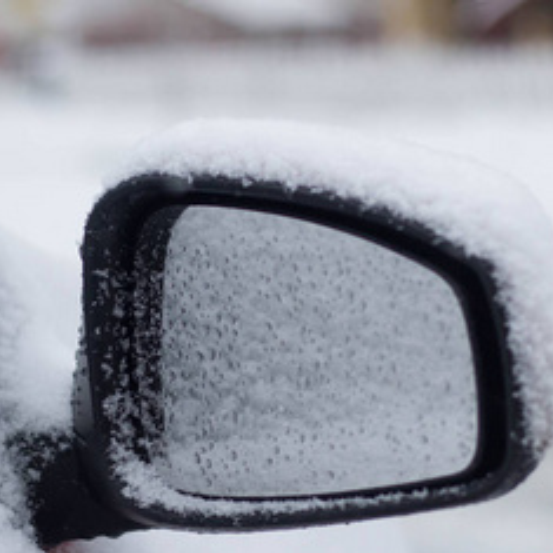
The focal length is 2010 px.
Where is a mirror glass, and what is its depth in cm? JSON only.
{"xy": [307, 361], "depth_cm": 97.0}
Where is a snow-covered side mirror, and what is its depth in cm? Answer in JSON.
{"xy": [309, 335], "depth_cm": 96.8}
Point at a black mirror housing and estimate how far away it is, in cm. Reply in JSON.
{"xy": [140, 356], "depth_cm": 95.9}
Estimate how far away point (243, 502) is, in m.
0.96
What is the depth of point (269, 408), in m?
0.97
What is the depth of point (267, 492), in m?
0.97
